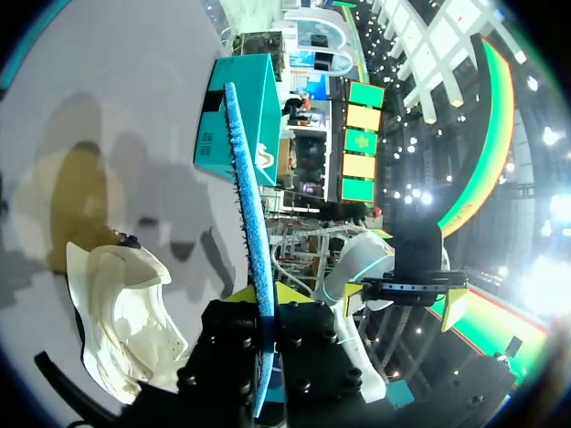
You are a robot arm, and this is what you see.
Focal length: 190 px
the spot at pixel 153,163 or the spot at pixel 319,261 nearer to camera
I'd say the spot at pixel 153,163.
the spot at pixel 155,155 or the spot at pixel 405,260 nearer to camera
I'd say the spot at pixel 405,260.
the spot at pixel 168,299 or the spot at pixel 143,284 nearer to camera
I'd say the spot at pixel 143,284.
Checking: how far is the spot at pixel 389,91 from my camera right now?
I'd say 503.3 centimeters.
